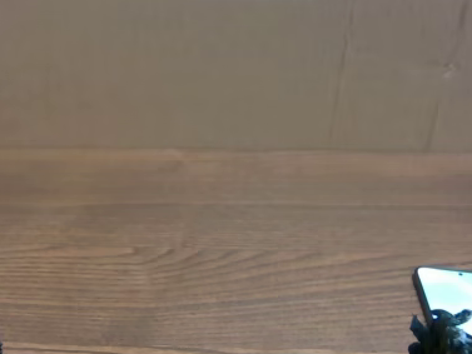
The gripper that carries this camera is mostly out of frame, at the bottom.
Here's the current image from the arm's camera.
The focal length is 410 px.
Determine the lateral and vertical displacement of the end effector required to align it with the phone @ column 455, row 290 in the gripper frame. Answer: Move the gripper 21.4 cm right and 14.1 cm down.
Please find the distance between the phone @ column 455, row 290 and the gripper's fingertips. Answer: 32.5 cm from the fingertips.
